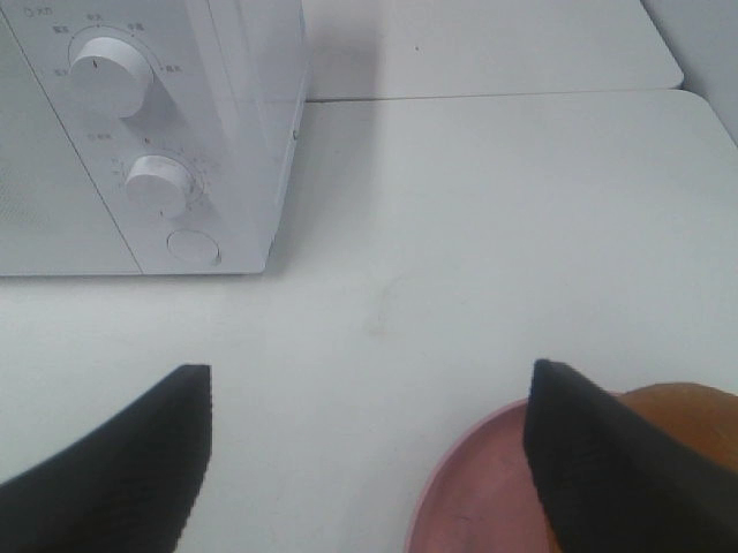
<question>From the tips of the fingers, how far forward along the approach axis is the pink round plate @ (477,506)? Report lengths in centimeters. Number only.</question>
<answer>13.9</answer>
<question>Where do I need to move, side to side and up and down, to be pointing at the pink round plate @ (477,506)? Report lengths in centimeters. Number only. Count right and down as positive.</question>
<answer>6.1, 16.5</answer>
